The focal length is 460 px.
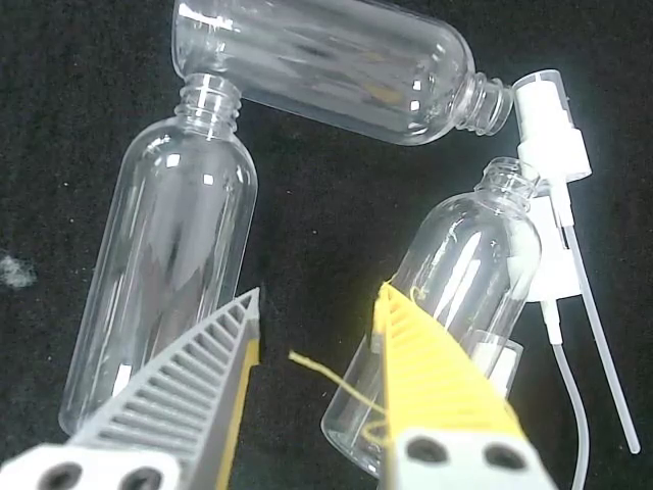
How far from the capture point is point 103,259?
0.143m

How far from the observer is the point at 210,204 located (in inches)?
5.37

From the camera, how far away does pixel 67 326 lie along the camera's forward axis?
0.161 m

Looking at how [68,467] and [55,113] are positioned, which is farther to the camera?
[55,113]

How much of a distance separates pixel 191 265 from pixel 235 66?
0.062 metres

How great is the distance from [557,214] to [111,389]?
0.157 metres

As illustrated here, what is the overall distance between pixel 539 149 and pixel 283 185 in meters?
0.092

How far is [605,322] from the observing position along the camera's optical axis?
0.604ft

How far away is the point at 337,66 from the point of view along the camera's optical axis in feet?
0.469

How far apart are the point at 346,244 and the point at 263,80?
0.067m

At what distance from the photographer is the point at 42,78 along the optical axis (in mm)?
165

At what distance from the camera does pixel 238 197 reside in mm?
141

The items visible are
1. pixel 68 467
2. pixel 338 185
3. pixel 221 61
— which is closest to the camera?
pixel 68 467

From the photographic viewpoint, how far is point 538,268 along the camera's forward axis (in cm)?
15.6

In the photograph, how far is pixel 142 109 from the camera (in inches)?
6.63

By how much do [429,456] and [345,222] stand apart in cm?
11.0

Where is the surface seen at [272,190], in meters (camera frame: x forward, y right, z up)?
(0.174, -0.016, 0.018)

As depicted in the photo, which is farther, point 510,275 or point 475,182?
point 475,182

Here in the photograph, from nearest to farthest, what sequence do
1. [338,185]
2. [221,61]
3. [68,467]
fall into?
[68,467], [221,61], [338,185]

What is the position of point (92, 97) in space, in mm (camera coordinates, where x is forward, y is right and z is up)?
(167, -79, 50)

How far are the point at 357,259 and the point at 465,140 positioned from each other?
0.065 metres

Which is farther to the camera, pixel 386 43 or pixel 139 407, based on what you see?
pixel 386 43

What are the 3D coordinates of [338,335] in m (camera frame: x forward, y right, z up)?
(0.173, 0.009, -0.036)
